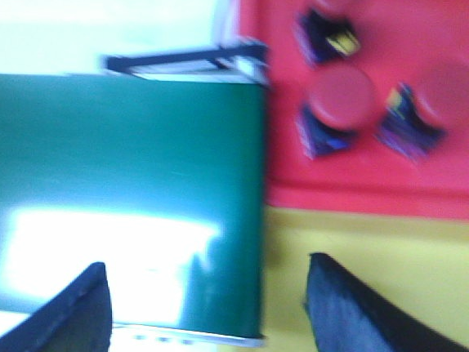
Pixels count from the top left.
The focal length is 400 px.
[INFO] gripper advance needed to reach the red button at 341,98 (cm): 14
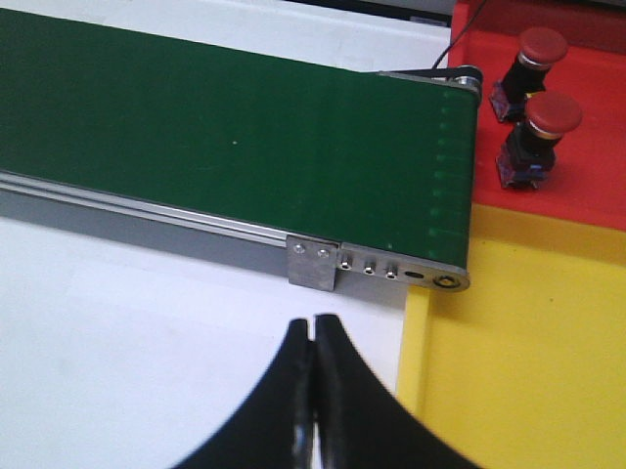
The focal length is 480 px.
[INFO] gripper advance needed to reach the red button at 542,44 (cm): 31
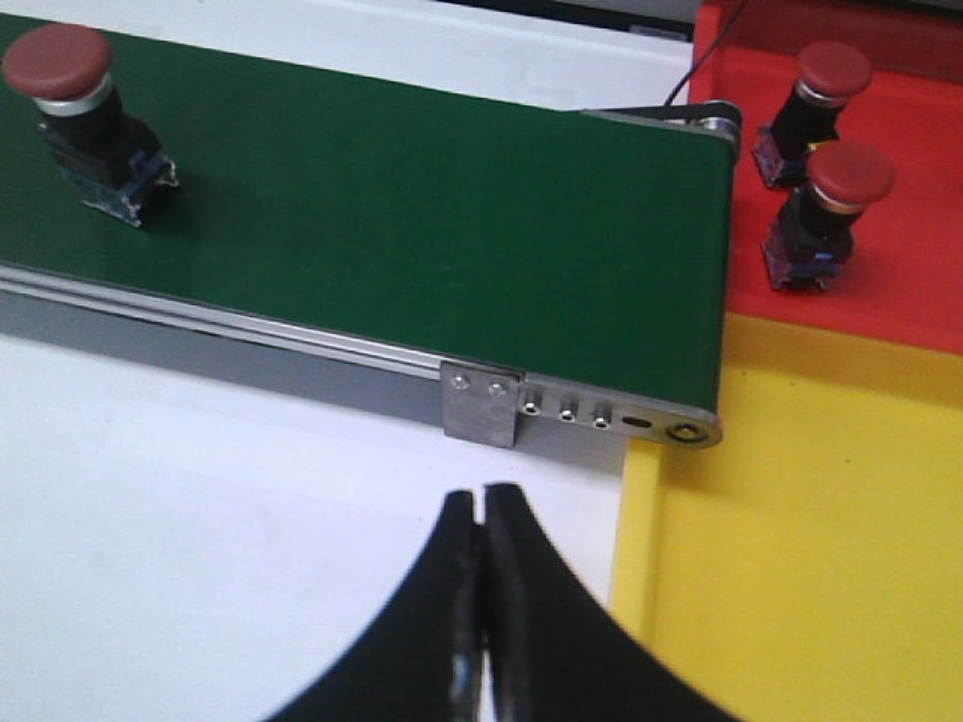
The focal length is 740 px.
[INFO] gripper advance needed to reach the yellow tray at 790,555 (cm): 18
